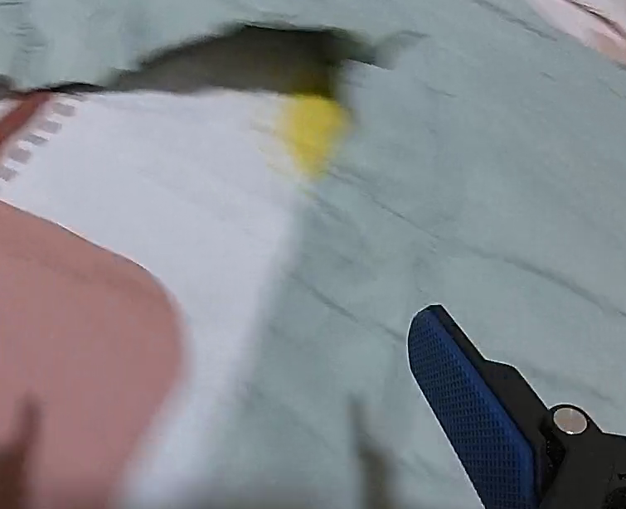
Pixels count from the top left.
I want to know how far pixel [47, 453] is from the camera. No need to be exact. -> Approx. 139 mm
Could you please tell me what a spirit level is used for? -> It is used to check whether a surface is perfectly horizontal or vertical.
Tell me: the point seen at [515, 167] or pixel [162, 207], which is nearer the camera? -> Pixel [162, 207]
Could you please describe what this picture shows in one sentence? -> A blue and black gripper finger is seen over wrinkled pale green fabric, beside a white area with a pink shape and a small yellow patch.
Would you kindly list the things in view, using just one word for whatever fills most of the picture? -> Fabric
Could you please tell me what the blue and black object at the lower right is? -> A gripper finger
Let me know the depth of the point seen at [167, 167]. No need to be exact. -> Approx. 211 mm
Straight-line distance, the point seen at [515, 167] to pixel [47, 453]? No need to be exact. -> Approx. 256 mm
